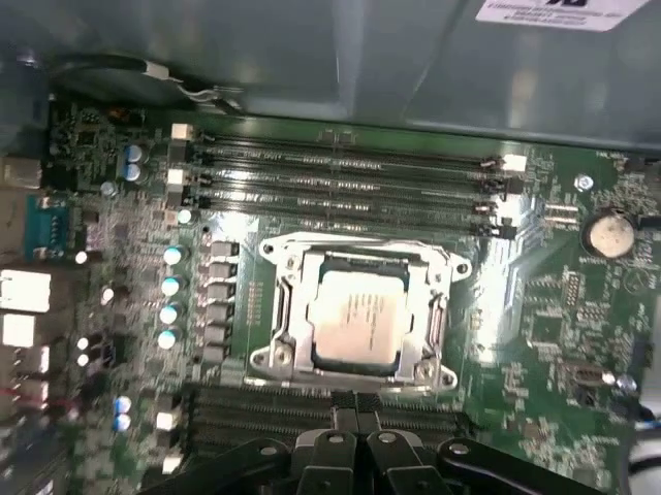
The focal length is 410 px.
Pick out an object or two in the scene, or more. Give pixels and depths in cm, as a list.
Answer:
- green motherboard (547, 330): 20.1 cm
- metal-framed socket (357, 316): 19.5 cm

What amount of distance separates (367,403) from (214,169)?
5.01 inches

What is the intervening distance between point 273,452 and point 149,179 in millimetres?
151

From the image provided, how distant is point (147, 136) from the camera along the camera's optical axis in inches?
7.91

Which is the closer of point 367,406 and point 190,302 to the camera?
point 367,406

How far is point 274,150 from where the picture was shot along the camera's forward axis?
197 millimetres

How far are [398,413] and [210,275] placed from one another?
0.379ft

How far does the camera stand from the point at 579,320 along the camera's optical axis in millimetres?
200

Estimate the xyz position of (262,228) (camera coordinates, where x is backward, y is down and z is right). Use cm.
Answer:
(-20.2, -1.2, -3.3)

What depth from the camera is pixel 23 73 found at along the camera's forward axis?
0.149m

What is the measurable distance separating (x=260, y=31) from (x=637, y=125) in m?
0.148

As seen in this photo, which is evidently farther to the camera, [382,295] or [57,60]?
[382,295]

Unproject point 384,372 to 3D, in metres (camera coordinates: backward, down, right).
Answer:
(-0.200, 0.059, 0.027)

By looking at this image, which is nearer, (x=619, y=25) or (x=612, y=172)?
(x=619, y=25)

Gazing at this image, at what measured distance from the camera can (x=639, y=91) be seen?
126 mm

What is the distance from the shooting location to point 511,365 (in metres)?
0.203

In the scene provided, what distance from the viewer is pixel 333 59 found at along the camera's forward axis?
0.130 metres

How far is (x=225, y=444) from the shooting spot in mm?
204
